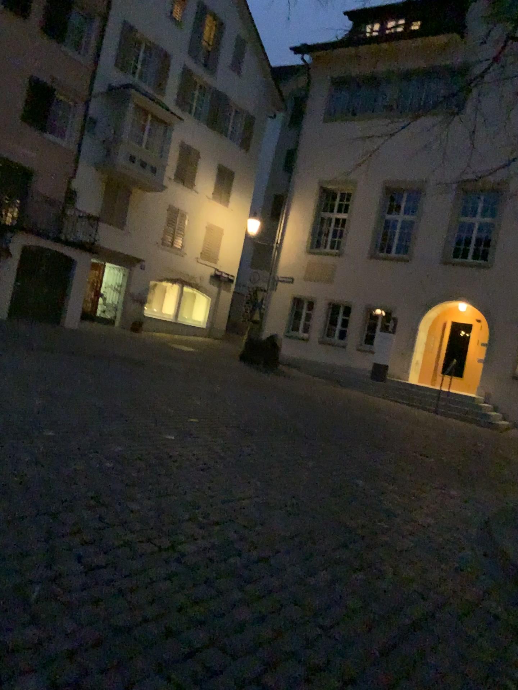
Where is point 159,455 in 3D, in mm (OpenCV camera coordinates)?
(-849, 1014, 4918)

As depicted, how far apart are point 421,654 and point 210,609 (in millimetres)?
935

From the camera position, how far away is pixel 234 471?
4.95 m

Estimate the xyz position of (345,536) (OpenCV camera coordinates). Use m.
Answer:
(0.59, 1.34, 3.87)

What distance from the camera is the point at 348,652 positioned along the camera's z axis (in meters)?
2.39

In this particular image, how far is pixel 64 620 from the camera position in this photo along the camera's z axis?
7.23 feet

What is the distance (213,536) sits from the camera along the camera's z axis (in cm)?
338

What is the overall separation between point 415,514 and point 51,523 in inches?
119

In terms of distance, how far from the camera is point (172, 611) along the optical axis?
2.42m

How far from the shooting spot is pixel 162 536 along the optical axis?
3219 millimetres

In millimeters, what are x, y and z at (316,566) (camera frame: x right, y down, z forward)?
(326, 1295, 3242)

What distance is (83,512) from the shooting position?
131 inches

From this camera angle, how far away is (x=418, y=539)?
4.15m

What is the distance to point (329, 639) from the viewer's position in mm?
2471
